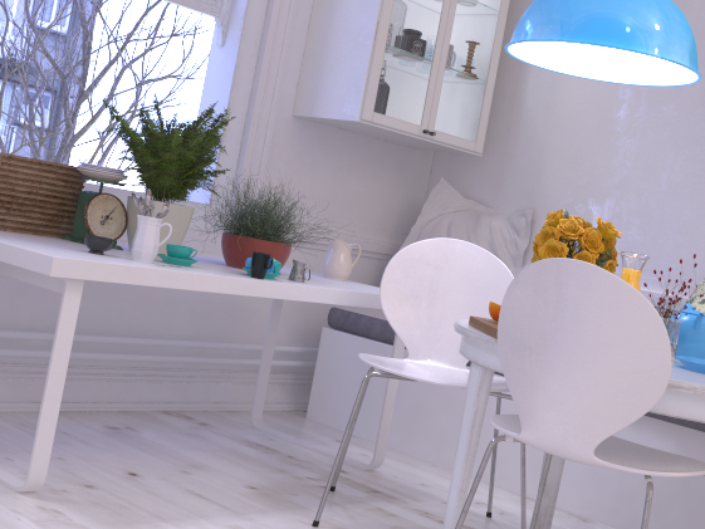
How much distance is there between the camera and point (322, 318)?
4.99 meters

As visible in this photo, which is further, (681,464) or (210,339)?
(210,339)

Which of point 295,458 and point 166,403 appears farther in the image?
point 166,403

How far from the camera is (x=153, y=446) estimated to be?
374cm

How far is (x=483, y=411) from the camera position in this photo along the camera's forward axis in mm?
2718

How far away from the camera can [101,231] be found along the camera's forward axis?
356 centimetres

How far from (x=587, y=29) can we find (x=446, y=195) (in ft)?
7.37

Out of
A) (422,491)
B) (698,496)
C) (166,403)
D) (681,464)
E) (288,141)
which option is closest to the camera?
(681,464)

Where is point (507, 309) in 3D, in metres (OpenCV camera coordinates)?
(0.35, 0.10, 2.49)

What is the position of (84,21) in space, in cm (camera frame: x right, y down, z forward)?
(-138, -126, 580)

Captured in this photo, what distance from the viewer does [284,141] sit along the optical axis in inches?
184

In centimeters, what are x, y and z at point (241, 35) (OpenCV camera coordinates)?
(-44, -92, 446)

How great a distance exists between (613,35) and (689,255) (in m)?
1.74

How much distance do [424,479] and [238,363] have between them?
1029 millimetres

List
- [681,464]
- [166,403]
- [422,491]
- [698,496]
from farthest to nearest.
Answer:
1. [166,403]
2. [422,491]
3. [698,496]
4. [681,464]

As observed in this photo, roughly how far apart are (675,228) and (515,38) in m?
1.67

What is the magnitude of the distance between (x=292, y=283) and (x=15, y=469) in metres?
0.94

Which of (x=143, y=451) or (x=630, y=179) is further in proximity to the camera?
(x=630, y=179)

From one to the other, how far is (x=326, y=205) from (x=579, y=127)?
1163 millimetres

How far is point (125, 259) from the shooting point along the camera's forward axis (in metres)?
3.19

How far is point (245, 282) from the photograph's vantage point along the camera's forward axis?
10.8 ft

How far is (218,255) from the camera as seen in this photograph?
14.8 ft

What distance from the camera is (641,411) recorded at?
2.27 m
